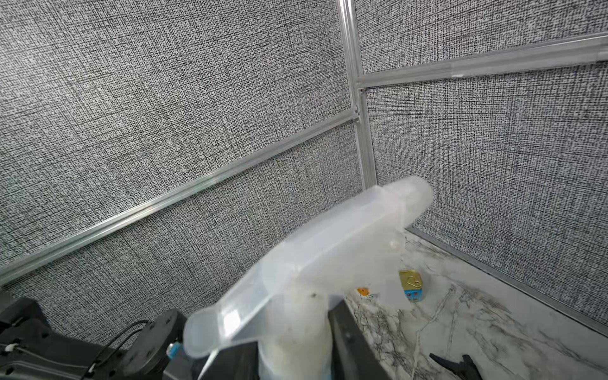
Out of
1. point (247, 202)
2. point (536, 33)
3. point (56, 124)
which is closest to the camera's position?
point (536, 33)

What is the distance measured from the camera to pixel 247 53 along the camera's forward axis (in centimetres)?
56.3

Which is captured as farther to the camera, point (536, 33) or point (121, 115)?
point (121, 115)

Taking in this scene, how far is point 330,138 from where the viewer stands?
0.739 metres

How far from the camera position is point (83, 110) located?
449 mm

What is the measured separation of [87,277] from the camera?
0.527 metres

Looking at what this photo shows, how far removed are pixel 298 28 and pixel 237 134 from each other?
0.330 meters

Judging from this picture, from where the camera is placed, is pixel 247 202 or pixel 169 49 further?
pixel 247 202

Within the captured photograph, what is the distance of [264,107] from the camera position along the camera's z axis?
61.4 cm

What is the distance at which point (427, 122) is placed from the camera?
57.0cm

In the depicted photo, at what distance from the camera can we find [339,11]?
63.9 cm

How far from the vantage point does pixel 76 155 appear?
1.515 feet

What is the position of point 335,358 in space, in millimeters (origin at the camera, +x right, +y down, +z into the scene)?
(13, 55, 72)

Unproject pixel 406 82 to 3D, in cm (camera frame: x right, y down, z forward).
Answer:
(29.9, -25.9, 57.6)

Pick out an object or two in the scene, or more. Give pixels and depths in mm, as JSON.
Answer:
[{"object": "black trigger nozzle", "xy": [467, 367], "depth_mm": 401}]

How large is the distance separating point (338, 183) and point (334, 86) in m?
0.317

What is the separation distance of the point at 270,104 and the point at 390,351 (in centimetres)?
65.0

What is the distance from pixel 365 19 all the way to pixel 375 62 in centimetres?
11.0
